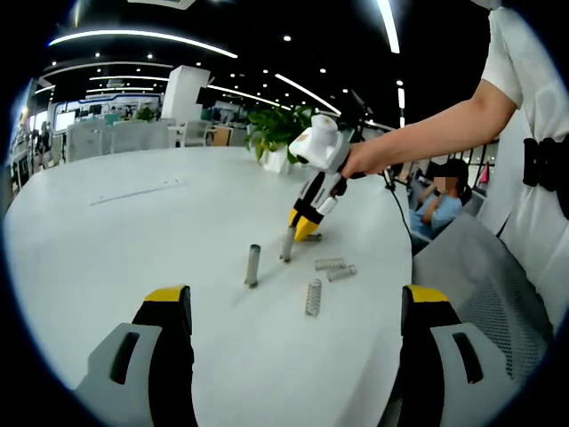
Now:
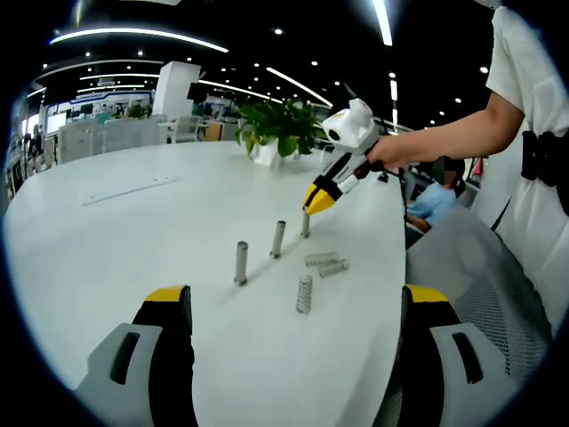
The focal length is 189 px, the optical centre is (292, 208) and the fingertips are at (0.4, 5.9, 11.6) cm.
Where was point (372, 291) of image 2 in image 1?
[378, 296]
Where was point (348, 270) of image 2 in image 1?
[355, 275]
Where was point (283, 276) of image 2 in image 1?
[293, 279]
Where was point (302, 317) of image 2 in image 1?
[311, 320]
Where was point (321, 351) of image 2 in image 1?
[328, 353]
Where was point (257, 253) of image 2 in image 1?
[268, 257]
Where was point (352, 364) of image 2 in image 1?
[357, 366]
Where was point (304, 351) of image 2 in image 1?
[312, 353]
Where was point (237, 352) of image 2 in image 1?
[245, 353]
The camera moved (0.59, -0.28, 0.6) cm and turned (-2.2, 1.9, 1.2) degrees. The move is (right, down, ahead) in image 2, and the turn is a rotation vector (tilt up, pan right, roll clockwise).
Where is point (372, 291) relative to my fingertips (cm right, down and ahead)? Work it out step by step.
In image 1: (378, 296)
Lens distortion: too large to triangulate
Estimated depth ≈ 23.9 cm
Right of the camera ≈ 11.6 cm
Down from the camera ≈ 12.2 cm
Offset = (right, down, depth) - fingertips = (11.6, 12.2, 23.9) - (0.4, 5.9, 11.6) = (11.2, 6.3, 12.3) cm
Between the fingers? no
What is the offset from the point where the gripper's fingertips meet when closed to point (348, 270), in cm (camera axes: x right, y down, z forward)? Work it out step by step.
In image 1: (355, 275)
Lens distortion: small
Corrected for the turn = (355, 275) rotated by (2.2, -1.9, -1.2) degrees = (349, 265)
Disparity in y = 265 - 270 = -5 px, too small to triangulate
Estimated depth ≈ 27.5 cm
Right of the camera ≈ 8.7 cm
Down from the camera ≈ 9.8 cm
Offset = (right, down, depth) - fingertips = (8.7, 9.8, 27.5) - (0.4, 5.9, 11.6) = (8.3, 3.9, 15.9) cm
Between the fingers? no
